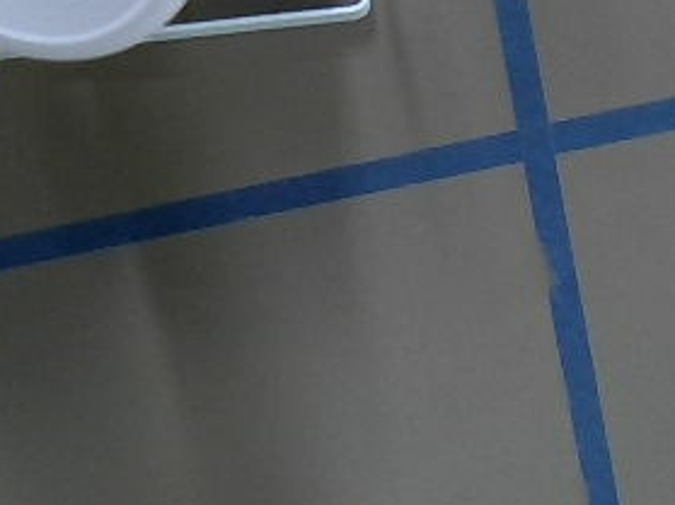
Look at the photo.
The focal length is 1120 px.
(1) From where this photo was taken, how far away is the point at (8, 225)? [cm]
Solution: 35.3 cm
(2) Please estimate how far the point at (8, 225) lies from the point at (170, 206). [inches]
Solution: 2.0 in
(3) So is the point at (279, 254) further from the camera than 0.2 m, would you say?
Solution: yes
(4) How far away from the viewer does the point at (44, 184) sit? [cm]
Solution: 35.1 cm
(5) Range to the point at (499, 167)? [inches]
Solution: 13.5 in
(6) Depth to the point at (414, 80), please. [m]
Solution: 0.342 m
